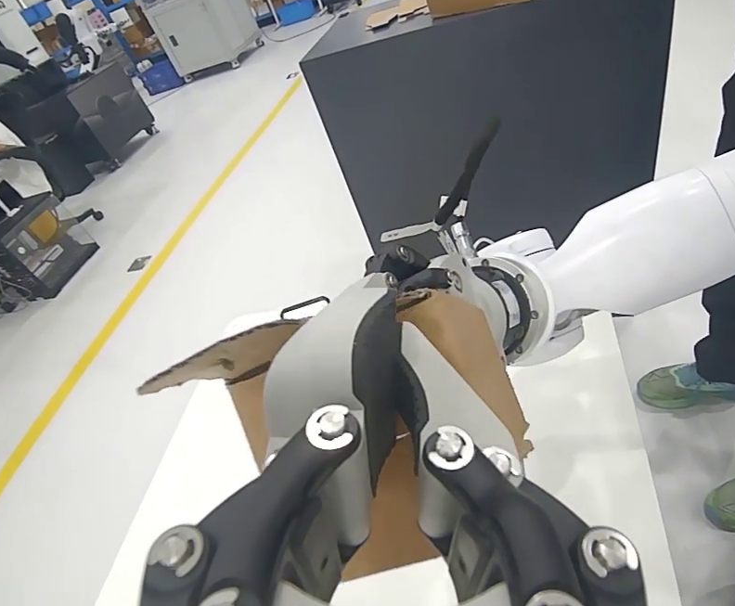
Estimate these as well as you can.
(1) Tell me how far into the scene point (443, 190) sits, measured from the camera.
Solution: 1.11 meters
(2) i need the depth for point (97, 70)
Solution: 3.89 meters
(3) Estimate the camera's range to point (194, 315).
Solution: 2.02 meters
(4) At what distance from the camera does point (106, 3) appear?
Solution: 5.47 meters
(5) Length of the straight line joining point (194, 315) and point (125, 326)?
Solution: 0.40 meters
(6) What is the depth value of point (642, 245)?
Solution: 0.28 meters
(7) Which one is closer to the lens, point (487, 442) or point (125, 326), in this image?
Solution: point (487, 442)
